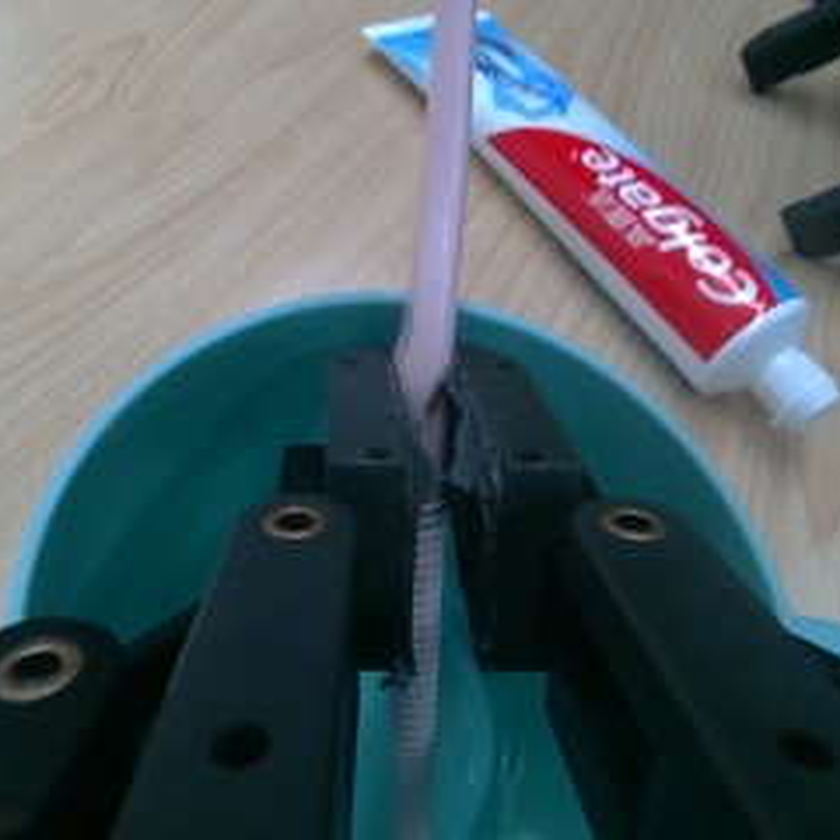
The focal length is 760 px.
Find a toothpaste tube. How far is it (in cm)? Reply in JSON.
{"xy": [712, 306], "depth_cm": 20.9}
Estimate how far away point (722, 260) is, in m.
0.213
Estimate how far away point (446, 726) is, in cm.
16.9
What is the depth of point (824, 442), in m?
0.229
